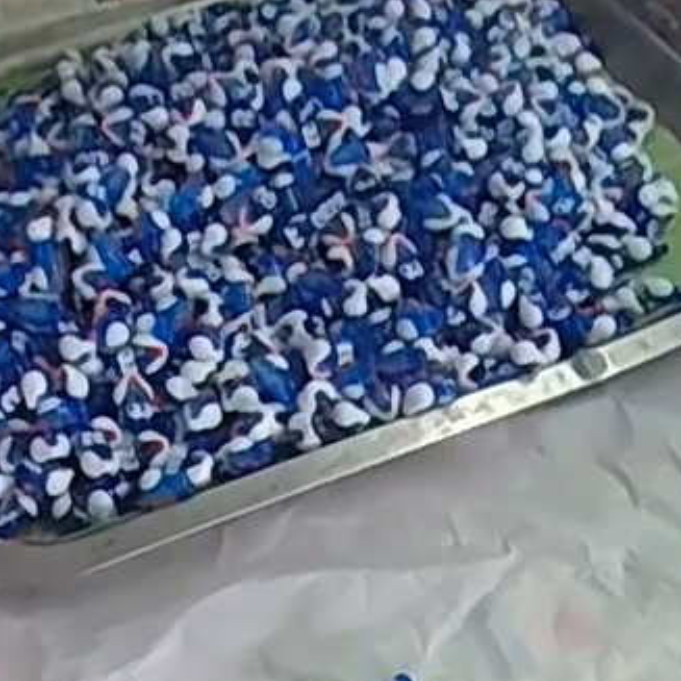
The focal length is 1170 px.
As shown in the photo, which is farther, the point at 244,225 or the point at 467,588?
the point at 244,225

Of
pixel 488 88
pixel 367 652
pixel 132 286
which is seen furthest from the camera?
pixel 488 88

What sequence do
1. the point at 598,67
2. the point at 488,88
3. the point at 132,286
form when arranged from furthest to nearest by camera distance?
the point at 598,67
the point at 488,88
the point at 132,286

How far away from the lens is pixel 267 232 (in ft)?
1.394

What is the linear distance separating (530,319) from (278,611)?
13.3 centimetres

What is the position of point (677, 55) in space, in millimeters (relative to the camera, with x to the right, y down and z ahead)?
(144, -121, 539)

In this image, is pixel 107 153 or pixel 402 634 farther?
pixel 107 153

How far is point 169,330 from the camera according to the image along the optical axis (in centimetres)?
39.0

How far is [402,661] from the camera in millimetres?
344

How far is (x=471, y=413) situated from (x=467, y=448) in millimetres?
12

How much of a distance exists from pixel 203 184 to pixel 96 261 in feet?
0.161

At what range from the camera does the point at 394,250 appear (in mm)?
413

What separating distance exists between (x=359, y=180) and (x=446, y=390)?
0.094m

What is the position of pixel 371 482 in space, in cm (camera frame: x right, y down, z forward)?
(1.0, 4.5, 37.7)

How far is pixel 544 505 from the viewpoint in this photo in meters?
0.377

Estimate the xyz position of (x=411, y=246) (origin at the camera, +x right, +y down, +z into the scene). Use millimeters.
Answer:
(24, -32, 415)

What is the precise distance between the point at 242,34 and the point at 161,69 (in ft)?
0.124

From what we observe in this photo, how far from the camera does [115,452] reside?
369 millimetres

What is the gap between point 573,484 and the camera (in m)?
0.383

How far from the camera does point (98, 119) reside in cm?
44.6

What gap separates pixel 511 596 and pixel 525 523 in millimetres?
25

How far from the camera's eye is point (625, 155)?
0.471m

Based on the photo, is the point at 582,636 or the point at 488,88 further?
the point at 488,88
